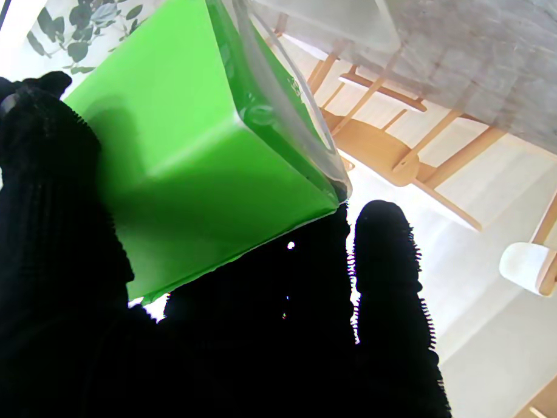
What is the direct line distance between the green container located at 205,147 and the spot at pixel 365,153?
0.439 meters.
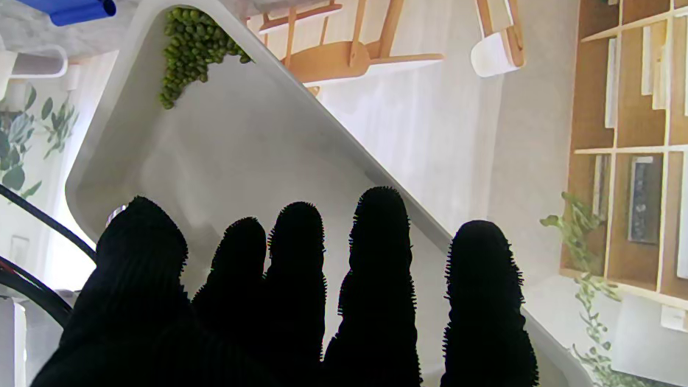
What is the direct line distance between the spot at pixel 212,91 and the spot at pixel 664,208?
0.377 meters.
